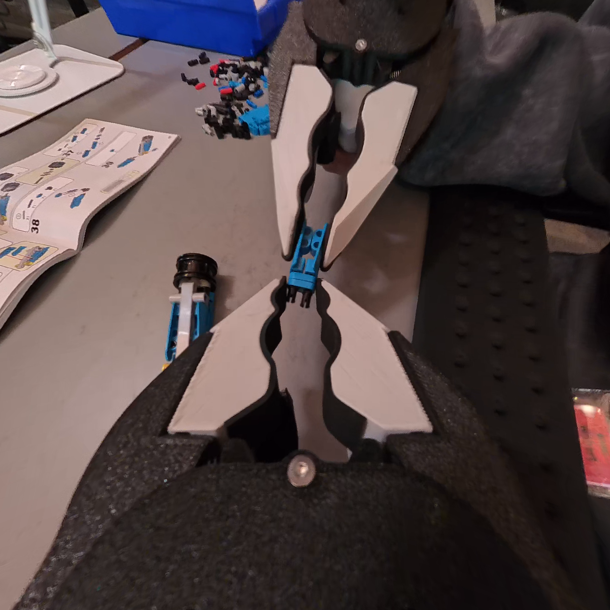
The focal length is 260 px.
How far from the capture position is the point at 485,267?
0.668 feet

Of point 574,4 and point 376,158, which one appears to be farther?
point 574,4

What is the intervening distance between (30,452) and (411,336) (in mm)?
260

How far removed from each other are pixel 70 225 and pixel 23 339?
102 mm

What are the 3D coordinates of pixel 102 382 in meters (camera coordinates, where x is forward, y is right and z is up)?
(0.176, -0.139, -0.053)

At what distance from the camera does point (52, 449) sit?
15.6 centimetres

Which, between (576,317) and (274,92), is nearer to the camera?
(274,92)

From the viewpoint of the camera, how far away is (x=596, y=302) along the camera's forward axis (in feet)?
0.692

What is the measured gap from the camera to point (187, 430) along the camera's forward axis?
6.3cm

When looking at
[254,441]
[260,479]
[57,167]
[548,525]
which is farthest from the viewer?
[57,167]

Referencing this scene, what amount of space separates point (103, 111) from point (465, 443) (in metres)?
0.495

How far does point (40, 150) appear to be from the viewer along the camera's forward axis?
29.2 cm

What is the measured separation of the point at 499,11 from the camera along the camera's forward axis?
657mm

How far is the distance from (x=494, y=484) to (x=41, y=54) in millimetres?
692

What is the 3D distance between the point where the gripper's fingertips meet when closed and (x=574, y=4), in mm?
1231

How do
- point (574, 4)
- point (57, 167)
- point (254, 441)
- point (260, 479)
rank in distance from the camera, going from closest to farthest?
point (260, 479), point (254, 441), point (57, 167), point (574, 4)

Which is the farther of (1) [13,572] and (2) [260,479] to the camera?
(1) [13,572]

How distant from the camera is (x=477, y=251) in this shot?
21.2cm

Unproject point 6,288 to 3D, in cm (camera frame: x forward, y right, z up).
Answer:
(18.9, -22.1, 1.2)

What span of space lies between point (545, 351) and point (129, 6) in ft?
2.324

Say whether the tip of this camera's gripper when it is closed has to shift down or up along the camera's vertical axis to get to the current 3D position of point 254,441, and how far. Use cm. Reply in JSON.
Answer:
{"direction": "down", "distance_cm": 5.3}

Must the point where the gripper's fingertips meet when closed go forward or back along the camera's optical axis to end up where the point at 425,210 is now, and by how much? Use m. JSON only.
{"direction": "forward", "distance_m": 0.109}

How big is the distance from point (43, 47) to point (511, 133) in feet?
2.026

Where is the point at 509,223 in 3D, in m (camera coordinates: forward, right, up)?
(0.228, 0.182, 0.073)

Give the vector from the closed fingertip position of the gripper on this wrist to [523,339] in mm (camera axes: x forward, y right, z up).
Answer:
(23, 150, -38)

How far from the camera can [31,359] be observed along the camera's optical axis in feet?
0.594

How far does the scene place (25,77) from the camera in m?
0.345
